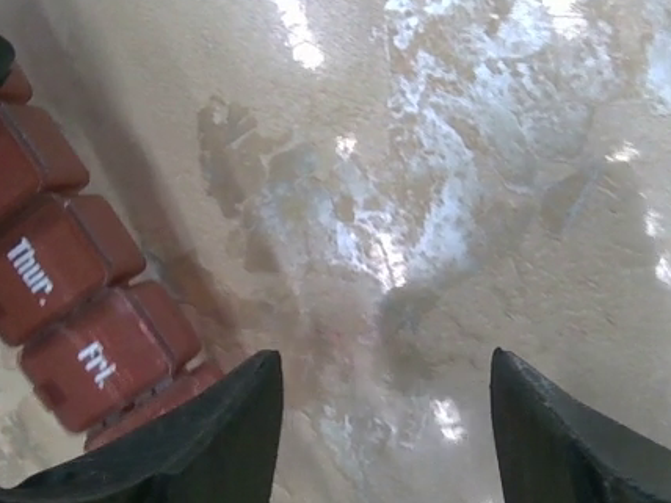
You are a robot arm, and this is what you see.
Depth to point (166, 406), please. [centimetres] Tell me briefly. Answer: Relative to the camera, point (166, 406) sits at a depth of 16.5cm.
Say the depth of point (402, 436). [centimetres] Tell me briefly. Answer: The camera is separated from point (402, 436) by 19.0cm.
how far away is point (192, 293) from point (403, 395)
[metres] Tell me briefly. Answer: Measured in 3D, the distance from point (403, 395) to point (192, 293) is 0.080m.
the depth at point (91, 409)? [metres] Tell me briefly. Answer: Point (91, 409) sits 0.165m from the camera.
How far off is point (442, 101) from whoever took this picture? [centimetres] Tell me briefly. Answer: From the viewpoint of this photo, point (442, 101) is 17.8cm away.
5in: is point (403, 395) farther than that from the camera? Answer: yes
